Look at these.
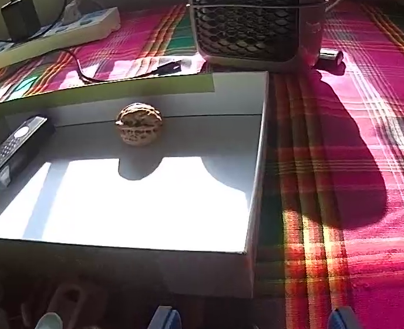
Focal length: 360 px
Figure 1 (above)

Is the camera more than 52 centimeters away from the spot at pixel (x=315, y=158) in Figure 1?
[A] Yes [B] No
B

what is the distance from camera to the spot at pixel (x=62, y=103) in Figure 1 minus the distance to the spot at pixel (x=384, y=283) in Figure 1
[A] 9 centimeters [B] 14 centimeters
B

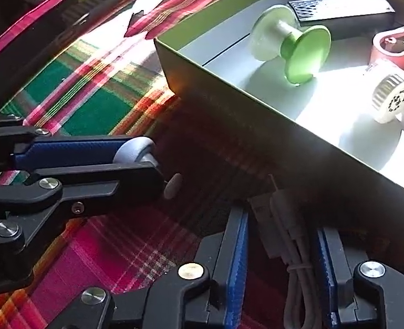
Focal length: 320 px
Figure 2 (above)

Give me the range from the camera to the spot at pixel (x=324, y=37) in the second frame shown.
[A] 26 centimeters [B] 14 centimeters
B

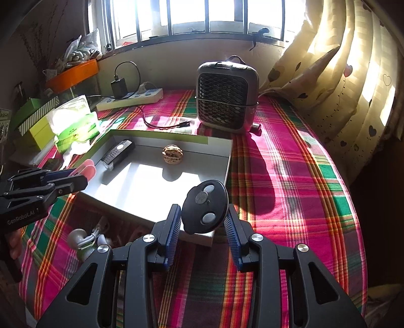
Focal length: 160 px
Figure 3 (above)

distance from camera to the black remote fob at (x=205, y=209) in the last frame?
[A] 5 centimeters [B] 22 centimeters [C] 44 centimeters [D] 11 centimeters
D

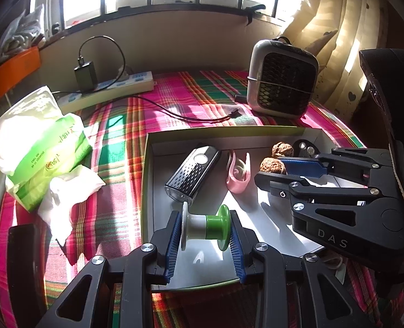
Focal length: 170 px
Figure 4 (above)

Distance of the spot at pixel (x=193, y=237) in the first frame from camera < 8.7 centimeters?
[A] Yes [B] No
B

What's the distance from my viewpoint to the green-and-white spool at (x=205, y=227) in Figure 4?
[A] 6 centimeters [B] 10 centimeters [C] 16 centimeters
B

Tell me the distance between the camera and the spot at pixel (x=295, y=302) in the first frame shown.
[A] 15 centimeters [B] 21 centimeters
A

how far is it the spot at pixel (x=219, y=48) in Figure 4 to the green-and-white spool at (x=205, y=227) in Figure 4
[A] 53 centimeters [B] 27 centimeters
A

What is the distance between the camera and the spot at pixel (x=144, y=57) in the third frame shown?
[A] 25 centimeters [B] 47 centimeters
B

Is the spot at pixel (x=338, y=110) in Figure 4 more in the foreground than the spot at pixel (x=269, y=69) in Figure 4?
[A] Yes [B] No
B

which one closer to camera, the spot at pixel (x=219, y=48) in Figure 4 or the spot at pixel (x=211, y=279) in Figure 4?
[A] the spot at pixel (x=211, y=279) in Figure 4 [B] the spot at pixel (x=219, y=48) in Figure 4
A

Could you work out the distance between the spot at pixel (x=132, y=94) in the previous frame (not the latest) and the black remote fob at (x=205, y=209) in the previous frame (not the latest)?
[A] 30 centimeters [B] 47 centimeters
B

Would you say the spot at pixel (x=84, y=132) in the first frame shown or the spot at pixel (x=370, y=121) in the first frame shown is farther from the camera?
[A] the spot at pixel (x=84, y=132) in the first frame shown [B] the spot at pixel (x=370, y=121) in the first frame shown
A

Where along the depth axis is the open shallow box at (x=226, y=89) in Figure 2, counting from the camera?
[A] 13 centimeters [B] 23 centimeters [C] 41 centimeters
A

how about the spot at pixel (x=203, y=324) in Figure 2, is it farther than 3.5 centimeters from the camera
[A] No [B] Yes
B

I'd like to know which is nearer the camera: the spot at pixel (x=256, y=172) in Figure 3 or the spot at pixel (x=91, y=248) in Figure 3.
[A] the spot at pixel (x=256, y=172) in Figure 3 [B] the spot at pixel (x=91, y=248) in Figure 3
B

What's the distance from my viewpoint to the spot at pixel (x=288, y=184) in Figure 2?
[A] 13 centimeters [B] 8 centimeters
A

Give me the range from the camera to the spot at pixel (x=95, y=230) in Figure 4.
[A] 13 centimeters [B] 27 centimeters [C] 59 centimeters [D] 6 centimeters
A

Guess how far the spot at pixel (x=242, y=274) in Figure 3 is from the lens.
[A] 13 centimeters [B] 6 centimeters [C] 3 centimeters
A

